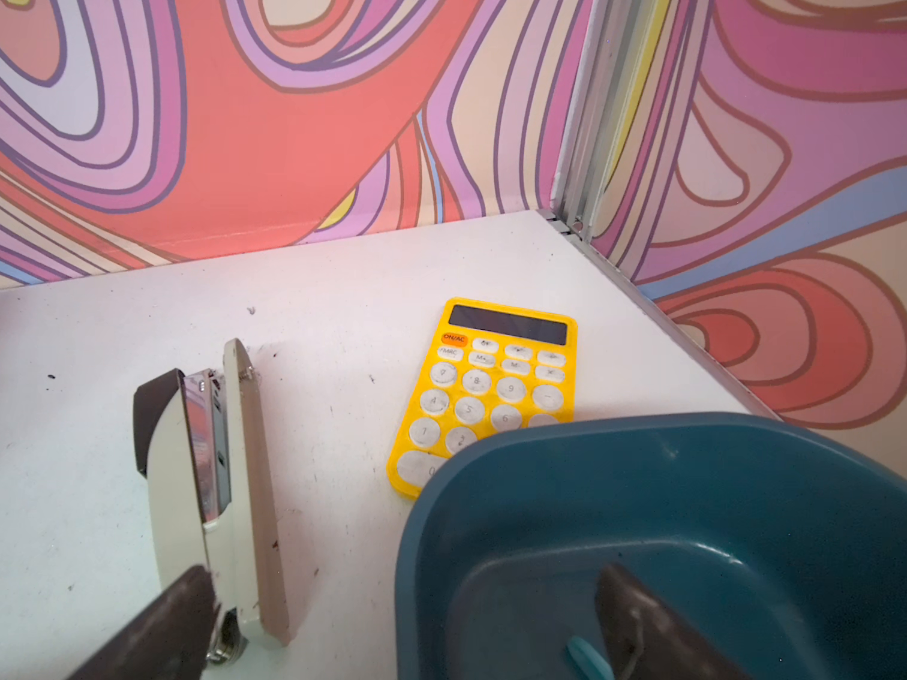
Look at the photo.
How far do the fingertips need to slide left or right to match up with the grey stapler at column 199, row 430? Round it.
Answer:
left by 11 centimeters
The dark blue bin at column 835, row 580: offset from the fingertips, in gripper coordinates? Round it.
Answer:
right by 15 centimeters; down by 4 centimeters; forward by 3 centimeters
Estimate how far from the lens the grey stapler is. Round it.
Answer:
21 centimeters
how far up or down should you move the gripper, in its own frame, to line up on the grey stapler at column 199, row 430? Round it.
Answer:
down by 4 centimeters
